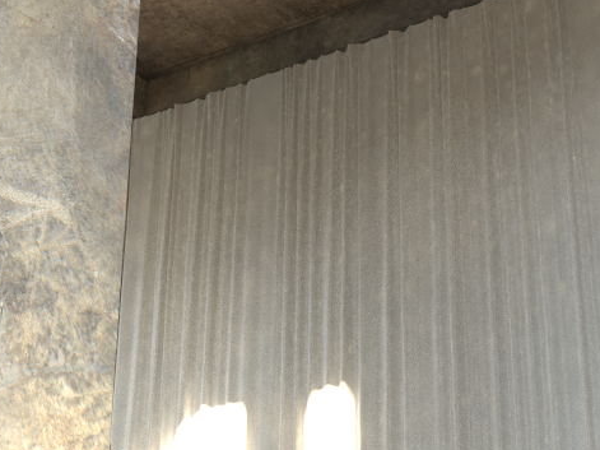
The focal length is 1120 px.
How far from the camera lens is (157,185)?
14.9 meters

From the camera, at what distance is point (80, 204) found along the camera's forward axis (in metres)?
3.20

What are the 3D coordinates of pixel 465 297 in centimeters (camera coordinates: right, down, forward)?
(175, 77, 1171)

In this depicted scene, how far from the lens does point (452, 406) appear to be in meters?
11.3

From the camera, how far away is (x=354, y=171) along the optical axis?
518 inches

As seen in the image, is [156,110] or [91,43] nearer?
[91,43]

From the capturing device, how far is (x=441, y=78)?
12850 mm

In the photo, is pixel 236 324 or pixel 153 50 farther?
pixel 153 50

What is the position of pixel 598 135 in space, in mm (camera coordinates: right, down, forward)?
(3050, -906, 11465)

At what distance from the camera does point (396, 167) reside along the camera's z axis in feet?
42.1

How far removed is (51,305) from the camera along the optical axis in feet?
9.86

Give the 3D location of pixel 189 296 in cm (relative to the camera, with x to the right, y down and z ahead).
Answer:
(-136, 88, 1380)

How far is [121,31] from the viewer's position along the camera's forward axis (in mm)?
3537

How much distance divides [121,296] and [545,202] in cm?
580

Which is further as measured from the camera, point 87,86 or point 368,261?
point 368,261

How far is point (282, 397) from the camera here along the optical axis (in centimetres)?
1245

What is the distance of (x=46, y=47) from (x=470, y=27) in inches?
401

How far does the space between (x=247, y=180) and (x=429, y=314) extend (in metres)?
3.32

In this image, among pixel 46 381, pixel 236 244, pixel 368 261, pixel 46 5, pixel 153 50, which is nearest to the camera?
pixel 46 381

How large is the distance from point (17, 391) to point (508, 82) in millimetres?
10167

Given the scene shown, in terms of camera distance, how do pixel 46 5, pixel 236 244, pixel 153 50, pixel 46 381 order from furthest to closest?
pixel 153 50, pixel 236 244, pixel 46 5, pixel 46 381

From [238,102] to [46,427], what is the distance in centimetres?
1186

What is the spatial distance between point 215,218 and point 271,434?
2982 mm
